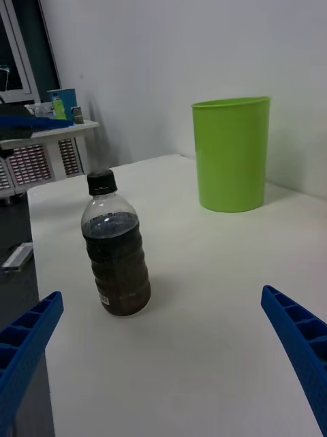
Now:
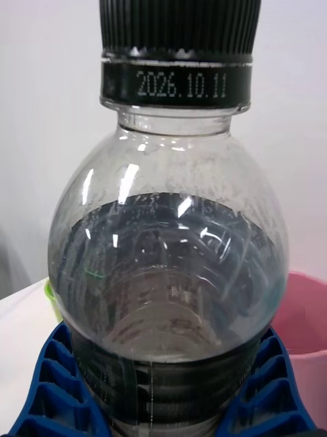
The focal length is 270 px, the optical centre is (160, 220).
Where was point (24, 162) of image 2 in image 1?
[158, 43]
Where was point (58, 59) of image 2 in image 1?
out of view
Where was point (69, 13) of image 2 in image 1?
out of view
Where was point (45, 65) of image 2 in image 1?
out of view
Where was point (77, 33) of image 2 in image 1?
out of view
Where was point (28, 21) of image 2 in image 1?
out of view
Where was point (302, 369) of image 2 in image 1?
out of view
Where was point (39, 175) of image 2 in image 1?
[172, 53]
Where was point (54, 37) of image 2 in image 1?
out of view
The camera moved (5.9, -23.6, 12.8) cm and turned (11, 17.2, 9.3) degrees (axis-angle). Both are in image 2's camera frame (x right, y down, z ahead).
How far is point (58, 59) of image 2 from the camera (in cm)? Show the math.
Match in image 1: out of view, so can't triangulate
Depth by eye ~ 59.8 cm
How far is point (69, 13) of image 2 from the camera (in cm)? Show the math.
Match in image 1: out of view, so can't triangulate
Depth by eye ~ 52.7 cm
